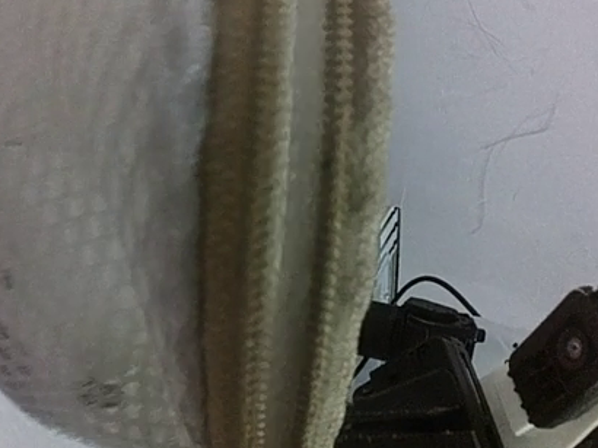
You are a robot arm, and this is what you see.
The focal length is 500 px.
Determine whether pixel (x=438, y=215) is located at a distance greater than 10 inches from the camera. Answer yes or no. yes
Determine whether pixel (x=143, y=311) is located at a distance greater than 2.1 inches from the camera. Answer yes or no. yes
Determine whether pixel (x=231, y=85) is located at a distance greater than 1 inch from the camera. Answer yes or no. yes
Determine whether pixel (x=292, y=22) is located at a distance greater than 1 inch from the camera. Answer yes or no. yes
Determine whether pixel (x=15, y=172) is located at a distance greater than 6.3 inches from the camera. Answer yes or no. no
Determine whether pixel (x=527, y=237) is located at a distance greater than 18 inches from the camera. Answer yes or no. yes
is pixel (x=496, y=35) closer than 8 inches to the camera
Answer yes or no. no
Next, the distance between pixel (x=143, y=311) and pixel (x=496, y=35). It comes to 21.5 inches.
